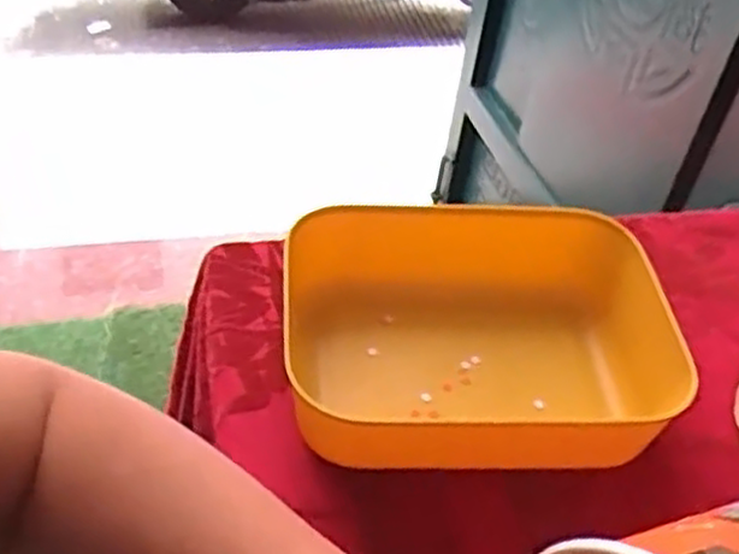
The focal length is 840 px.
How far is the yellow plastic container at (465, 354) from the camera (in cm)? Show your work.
Endpoints: (282, 343), (686, 341)
True size ≈ 20.8 cm
Size in the image = √((686 − 282)² + (343 − 341)²) = 404 px
Distance from the camera = focal length × true size / size in the image = 840 × 20.8 / 404 = 43.2 cm
